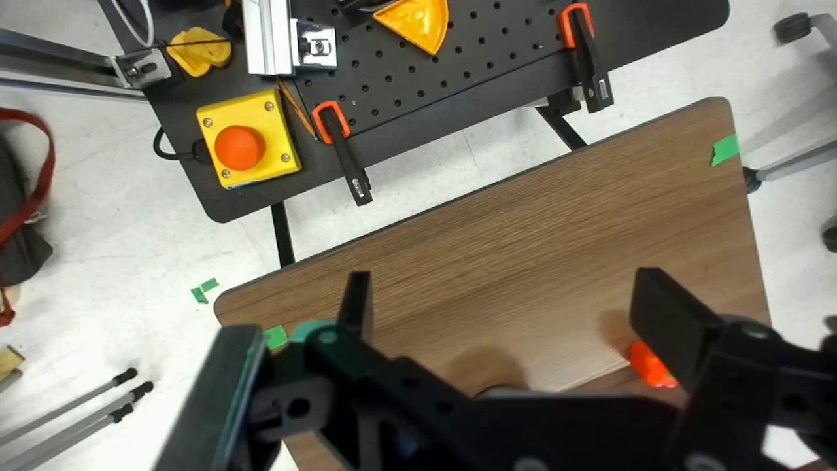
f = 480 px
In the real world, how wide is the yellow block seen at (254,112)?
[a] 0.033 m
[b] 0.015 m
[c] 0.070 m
c
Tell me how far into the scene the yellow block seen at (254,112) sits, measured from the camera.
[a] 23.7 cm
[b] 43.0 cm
b
